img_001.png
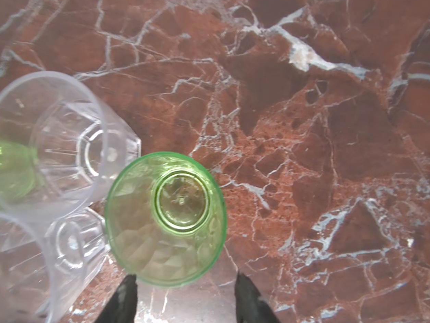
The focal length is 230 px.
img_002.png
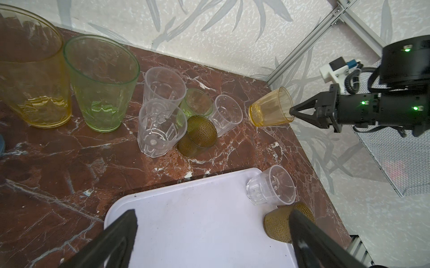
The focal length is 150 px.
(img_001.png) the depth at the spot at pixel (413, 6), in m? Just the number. 0.22
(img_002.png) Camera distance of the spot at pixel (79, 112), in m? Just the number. 0.28
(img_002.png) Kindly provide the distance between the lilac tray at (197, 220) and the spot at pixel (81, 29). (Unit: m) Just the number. 0.52
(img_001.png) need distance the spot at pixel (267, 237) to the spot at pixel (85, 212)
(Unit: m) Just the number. 0.17
